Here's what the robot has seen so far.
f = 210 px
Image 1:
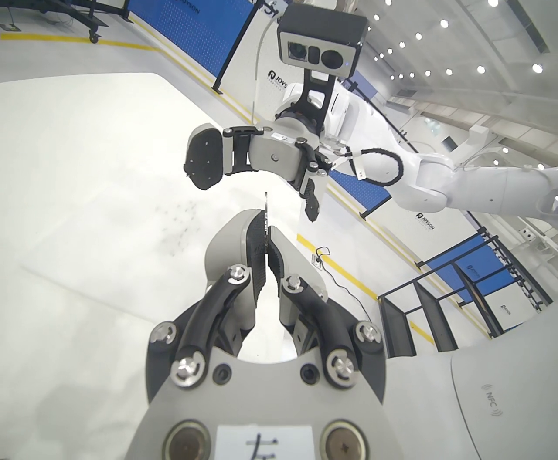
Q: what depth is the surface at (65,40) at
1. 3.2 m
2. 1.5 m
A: 2.
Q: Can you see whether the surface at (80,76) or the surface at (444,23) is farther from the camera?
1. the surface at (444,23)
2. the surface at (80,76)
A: 1.
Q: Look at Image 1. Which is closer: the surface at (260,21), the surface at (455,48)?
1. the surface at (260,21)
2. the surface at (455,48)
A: 1.
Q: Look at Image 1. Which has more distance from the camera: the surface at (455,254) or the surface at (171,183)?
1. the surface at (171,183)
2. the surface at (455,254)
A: 2.
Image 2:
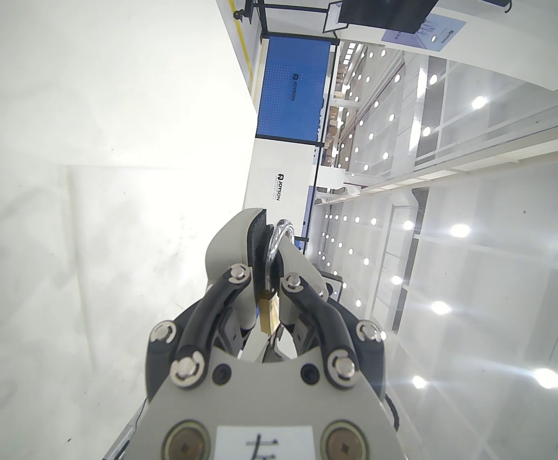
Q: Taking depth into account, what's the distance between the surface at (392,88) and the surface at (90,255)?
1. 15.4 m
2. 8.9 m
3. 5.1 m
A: 2.
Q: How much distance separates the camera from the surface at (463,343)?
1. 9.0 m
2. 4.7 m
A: 2.
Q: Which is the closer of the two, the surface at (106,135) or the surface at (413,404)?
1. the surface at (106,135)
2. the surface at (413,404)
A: 1.
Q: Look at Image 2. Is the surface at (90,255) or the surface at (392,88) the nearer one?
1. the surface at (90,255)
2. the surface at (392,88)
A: 1.
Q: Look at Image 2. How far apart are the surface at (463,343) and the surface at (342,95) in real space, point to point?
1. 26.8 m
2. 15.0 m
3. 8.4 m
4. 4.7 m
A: 3.
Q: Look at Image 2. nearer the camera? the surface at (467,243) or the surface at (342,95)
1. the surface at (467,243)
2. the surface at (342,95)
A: 1.
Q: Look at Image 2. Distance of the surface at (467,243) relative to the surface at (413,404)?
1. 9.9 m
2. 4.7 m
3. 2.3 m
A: 2.
